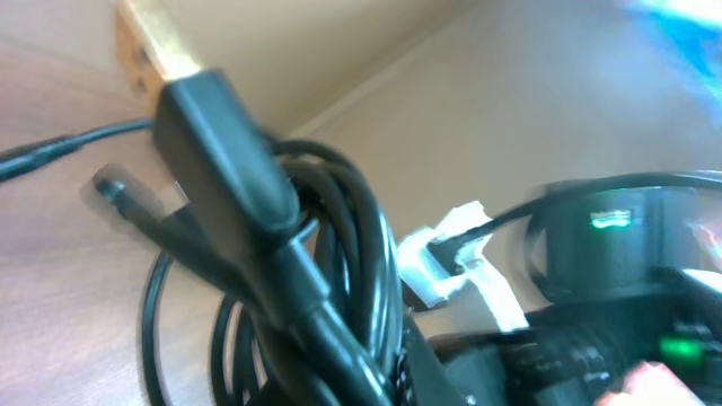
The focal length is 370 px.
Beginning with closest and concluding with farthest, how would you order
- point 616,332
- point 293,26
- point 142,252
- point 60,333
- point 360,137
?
1. point 616,332
2. point 60,333
3. point 142,252
4. point 293,26
5. point 360,137

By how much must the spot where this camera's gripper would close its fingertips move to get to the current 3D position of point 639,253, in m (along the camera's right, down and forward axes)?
(0.144, -0.008, 0.091)

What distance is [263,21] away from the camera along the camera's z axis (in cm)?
53.4

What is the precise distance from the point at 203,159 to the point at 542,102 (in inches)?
33.40

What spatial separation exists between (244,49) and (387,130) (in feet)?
1.283

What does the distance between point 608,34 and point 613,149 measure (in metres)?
0.232

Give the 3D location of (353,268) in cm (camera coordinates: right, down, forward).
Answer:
(-0.2, 1.5, 8.2)

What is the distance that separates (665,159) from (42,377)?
96.6 cm

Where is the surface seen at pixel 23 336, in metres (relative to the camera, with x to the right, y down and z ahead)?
(-0.240, 0.094, 0.257)

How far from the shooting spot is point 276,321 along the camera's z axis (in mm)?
65

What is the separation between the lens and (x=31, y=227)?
0.976ft

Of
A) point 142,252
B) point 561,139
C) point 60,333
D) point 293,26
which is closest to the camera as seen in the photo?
point 60,333

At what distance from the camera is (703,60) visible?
26.90 inches

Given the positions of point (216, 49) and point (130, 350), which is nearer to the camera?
point (130, 350)

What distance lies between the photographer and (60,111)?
380mm

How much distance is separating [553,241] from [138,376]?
340 mm

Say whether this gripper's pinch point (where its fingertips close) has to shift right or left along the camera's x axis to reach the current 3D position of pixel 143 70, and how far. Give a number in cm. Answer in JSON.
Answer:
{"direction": "left", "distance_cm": 4.0}

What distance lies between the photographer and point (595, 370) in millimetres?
177

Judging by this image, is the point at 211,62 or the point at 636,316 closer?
the point at 636,316

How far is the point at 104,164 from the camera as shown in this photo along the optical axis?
1.289 feet

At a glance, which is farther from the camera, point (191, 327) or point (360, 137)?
point (360, 137)

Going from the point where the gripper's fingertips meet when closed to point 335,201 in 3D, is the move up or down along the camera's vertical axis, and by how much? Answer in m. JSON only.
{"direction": "up", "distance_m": 0.034}

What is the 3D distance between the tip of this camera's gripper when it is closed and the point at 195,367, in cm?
33.9

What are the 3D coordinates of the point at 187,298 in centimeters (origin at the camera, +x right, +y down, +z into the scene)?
(-19.0, 10.3, 39.9)

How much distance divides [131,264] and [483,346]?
0.344 metres

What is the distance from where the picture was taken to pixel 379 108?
867mm

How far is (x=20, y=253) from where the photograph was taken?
0.282 meters
